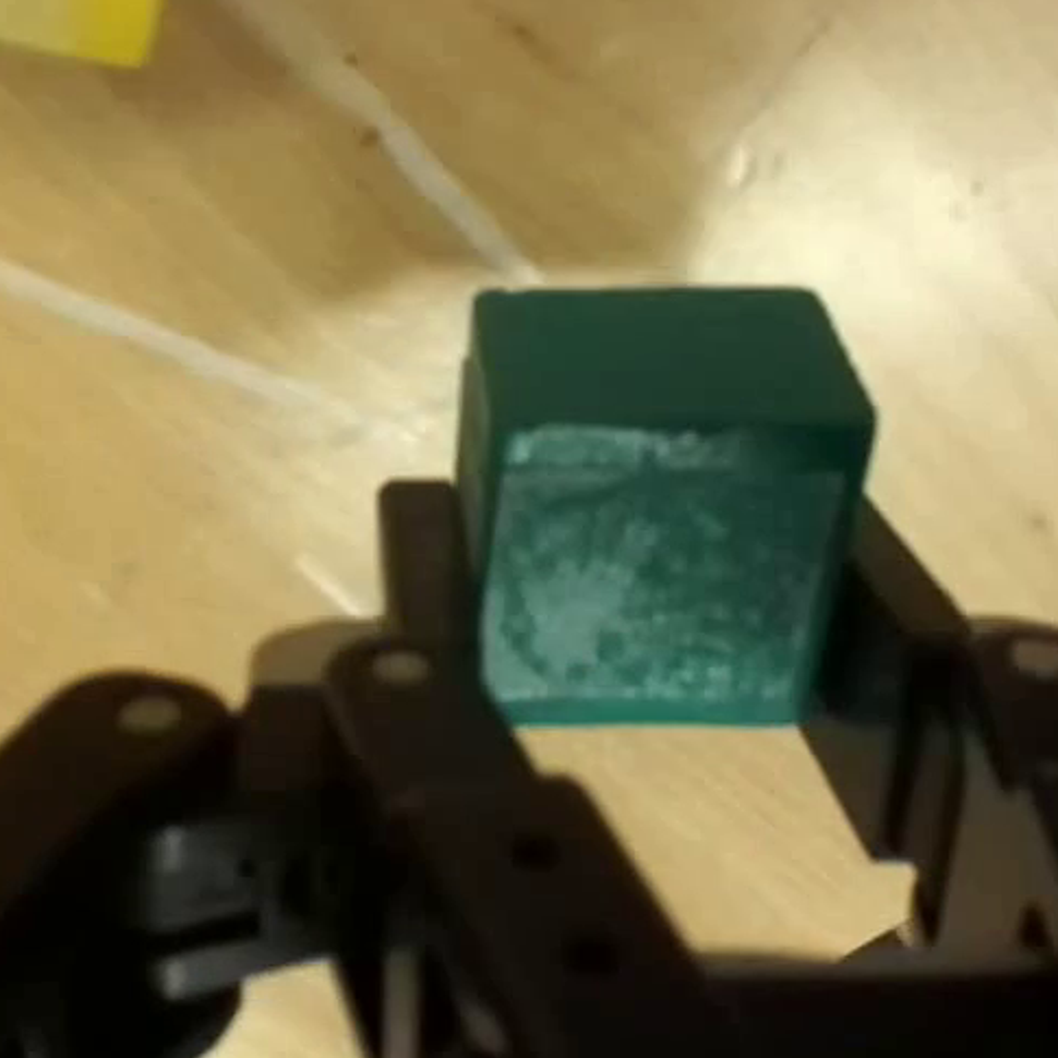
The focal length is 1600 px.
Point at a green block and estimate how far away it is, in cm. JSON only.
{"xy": [670, 422], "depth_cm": 12.9}
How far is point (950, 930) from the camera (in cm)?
11.5
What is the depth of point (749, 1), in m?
0.161
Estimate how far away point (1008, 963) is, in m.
0.095
